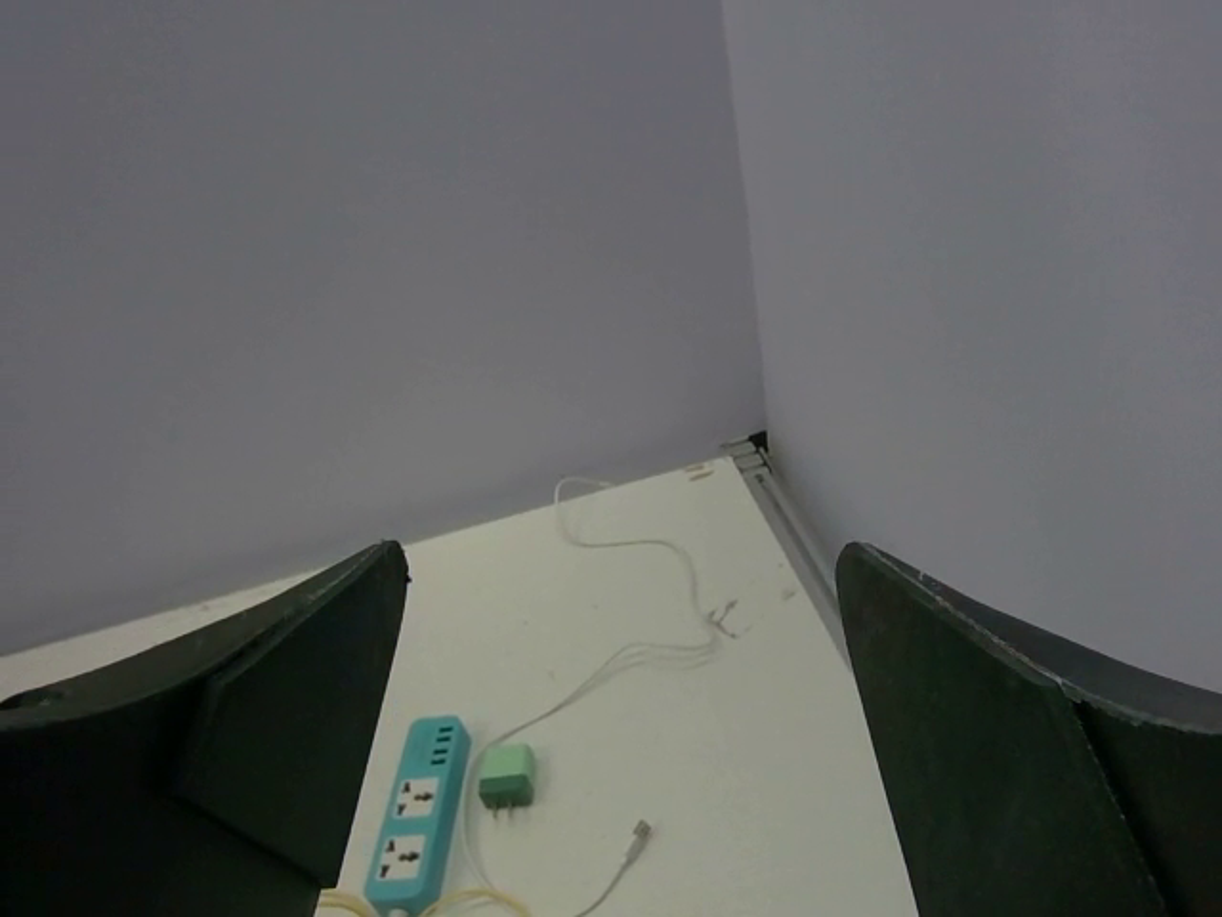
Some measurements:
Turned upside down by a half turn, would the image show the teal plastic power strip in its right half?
Yes.
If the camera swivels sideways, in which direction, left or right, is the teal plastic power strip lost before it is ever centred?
Right.
